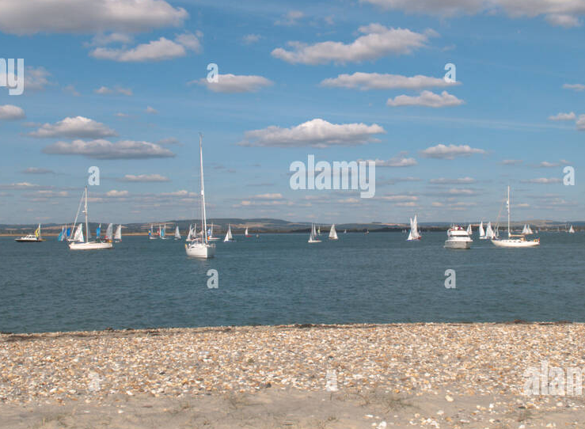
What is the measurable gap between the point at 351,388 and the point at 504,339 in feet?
33.4

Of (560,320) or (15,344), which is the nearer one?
(15,344)

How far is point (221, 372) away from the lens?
19081mm

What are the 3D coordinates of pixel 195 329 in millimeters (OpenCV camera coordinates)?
(-4953, 5928, 32760)

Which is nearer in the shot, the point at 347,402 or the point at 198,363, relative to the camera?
the point at 347,402

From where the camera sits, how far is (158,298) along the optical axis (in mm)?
55032

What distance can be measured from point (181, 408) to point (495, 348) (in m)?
12.1

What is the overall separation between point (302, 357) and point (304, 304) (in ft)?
91.1

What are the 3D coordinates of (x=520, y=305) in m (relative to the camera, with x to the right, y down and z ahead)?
(16.95, 6.76, 45.91)

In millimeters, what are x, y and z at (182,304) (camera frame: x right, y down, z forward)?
(-8619, 7121, 50469)

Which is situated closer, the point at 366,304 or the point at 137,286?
the point at 366,304

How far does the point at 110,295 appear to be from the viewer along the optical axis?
5839cm

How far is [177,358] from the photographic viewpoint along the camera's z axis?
2146cm

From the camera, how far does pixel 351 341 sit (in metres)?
24.7

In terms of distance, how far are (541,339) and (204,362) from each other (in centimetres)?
1319

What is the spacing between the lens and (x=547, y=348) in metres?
22.1

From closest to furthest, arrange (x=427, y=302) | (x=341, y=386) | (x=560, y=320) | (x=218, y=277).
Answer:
(x=341, y=386), (x=560, y=320), (x=427, y=302), (x=218, y=277)

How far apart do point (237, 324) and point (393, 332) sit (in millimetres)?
13489

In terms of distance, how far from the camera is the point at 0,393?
16942mm

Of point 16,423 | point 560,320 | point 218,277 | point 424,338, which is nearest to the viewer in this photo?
point 16,423

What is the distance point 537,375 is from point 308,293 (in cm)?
4073

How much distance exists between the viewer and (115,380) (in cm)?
1825

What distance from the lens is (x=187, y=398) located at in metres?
16.1
